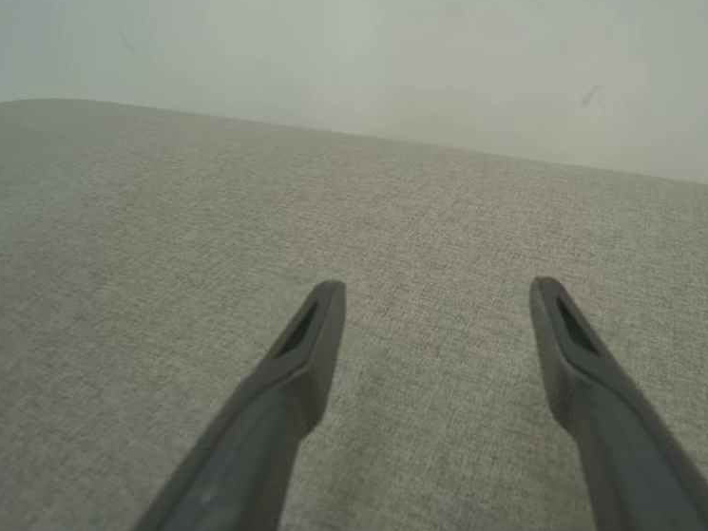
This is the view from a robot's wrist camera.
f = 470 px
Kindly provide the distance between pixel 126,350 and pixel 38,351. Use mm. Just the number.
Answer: 29
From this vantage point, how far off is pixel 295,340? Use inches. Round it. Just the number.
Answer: 4
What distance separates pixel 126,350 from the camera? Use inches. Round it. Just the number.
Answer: 6
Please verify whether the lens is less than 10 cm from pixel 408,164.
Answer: no
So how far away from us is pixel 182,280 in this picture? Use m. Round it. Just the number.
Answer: 0.19
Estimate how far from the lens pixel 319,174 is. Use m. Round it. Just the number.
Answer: 0.26
